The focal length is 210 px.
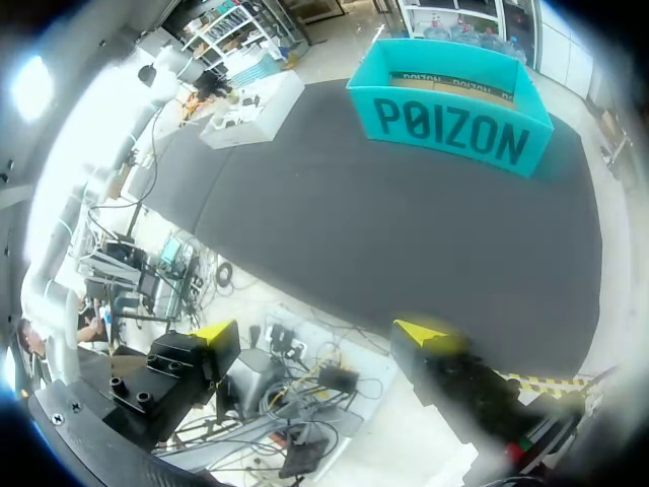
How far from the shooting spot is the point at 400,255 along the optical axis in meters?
0.366

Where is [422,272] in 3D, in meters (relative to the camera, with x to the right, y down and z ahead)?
(0.183, 0.046, 0.340)

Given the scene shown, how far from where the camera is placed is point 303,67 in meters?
2.267

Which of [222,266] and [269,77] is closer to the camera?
[269,77]

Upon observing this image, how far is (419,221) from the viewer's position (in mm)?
365

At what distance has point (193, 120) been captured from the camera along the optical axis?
354.5 cm

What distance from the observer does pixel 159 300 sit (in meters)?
1.557

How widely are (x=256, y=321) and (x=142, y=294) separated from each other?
1261 mm

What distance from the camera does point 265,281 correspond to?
48.0 centimetres

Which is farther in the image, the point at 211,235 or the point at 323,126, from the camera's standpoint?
the point at 211,235

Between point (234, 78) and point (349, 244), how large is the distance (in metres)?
2.880

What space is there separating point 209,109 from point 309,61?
2.301 m

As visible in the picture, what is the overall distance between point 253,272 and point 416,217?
385 mm

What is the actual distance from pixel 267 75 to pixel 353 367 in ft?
9.844

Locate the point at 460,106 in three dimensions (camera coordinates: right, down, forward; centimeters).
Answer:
(24.1, -23.5, 24.0)

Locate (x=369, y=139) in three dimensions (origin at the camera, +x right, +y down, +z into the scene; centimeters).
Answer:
(12.7, -25.8, 46.2)

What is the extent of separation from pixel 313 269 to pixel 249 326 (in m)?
1.164

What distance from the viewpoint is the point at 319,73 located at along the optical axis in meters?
2.056

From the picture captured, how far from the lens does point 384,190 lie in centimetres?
41.2

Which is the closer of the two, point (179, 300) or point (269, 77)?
point (269, 77)

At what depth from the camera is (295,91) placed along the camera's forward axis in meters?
0.625

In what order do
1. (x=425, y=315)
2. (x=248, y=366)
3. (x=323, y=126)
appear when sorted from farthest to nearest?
(x=248, y=366) > (x=323, y=126) > (x=425, y=315)

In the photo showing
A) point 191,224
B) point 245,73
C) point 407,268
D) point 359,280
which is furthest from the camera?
point 245,73
